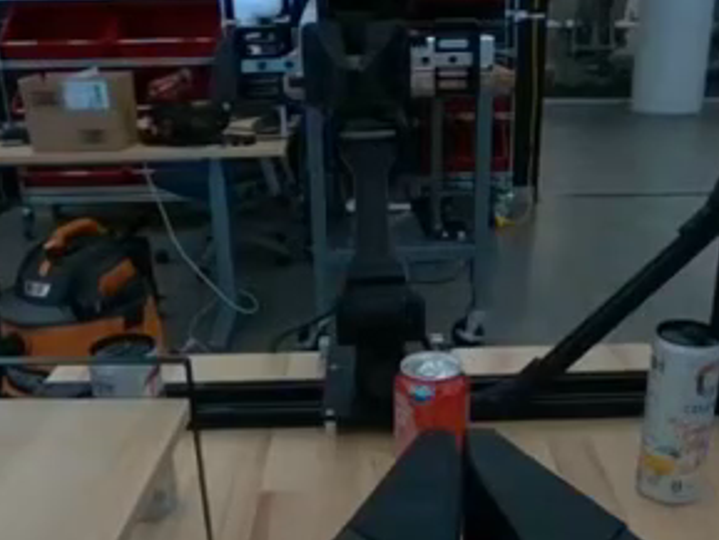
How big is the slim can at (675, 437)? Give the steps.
Real span ≈ 15.8 cm
Edge pixels: (667, 500), (691, 323)
Apparent span = √((691 - 667)² + (500 - 323)²) = 179 px
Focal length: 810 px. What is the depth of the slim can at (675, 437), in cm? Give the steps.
Depth = focal length · real span / apparent span = 810 · 15.8 / 179 = 71.5 cm
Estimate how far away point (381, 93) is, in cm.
56.4
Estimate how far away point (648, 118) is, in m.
5.819
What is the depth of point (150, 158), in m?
2.668
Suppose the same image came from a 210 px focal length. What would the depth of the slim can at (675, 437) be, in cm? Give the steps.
Depth = focal length · real span / apparent span = 210 · 15.8 / 179 = 18.5 cm
